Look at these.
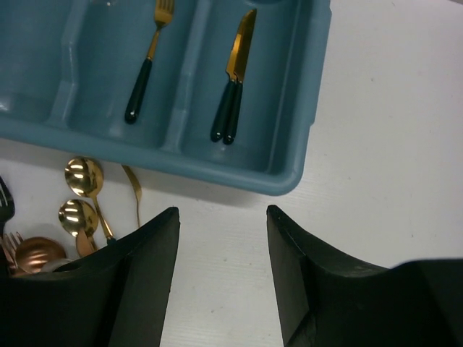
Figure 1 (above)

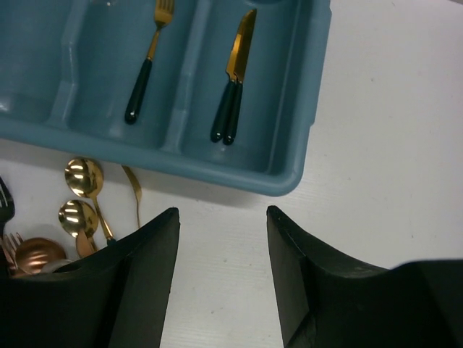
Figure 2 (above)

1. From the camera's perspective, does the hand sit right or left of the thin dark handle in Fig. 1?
Right.
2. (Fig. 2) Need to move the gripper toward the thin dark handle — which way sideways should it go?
Left.
